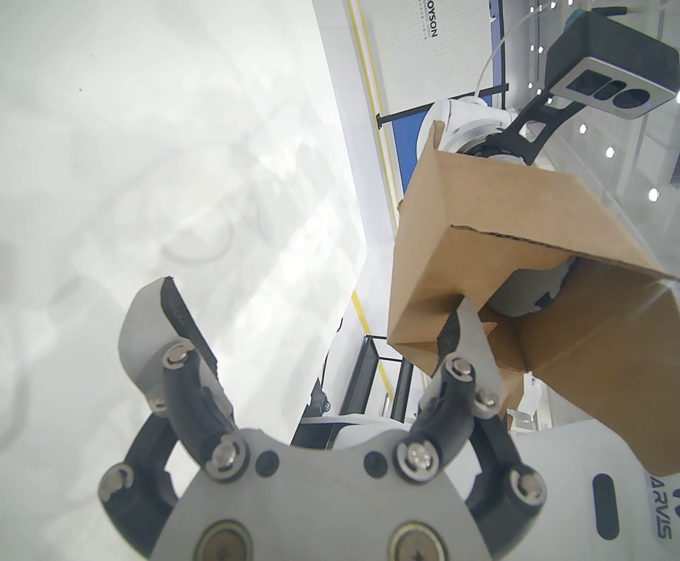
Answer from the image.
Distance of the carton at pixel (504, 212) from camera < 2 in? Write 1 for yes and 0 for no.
0

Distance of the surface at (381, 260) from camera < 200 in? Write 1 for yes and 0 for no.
1

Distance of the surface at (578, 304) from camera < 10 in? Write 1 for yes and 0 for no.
1

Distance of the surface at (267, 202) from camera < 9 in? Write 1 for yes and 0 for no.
0

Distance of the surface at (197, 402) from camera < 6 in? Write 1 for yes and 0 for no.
1

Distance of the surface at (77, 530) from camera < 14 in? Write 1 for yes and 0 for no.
1

